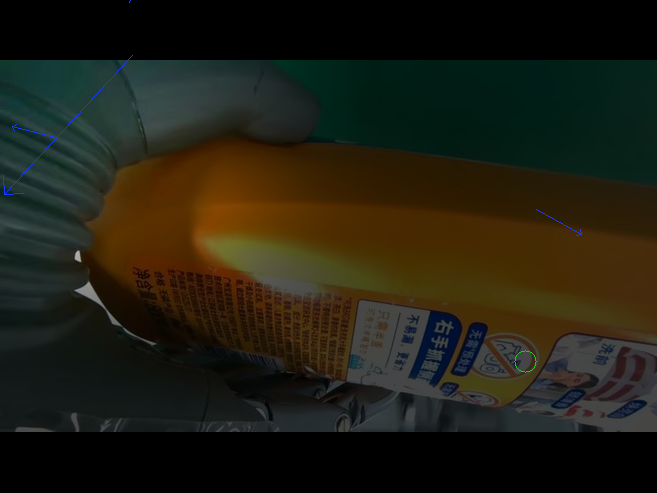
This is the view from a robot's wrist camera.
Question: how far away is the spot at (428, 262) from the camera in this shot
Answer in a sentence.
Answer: From where the picture was taken, the spot at (428, 262) is about 3.1 in away.

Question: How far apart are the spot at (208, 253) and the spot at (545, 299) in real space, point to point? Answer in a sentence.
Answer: The real-world distance between the spot at (208, 253) and the spot at (545, 299) is approximately 3.0 in.

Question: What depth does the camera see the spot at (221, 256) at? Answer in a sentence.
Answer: The spot at (221, 256) is at a depth of 3.2 in.

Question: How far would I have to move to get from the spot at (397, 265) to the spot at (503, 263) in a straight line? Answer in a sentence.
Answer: As the crow flies, the spot at (397, 265) to the spot at (503, 263) is 0.9 in.

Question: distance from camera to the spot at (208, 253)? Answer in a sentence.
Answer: The spot at (208, 253) is at a depth of 3.2 in.

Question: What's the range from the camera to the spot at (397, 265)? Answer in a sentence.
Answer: The distance from the camera to the spot at (397, 265) is 3.1 in.

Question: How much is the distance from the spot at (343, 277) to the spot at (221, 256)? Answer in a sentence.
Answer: Going straight from the spot at (343, 277) to the spot at (221, 256) covers 1.1 in.

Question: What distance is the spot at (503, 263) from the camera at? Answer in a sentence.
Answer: The spot at (503, 263) lies at roughly 3.0 in from the camera.

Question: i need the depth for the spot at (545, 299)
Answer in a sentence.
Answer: The estimated depth of the spot at (545, 299) from the camera is 3.0 in.

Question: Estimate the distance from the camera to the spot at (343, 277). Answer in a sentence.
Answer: The picture puts the spot at (343, 277) at a depth of 3.1 in.

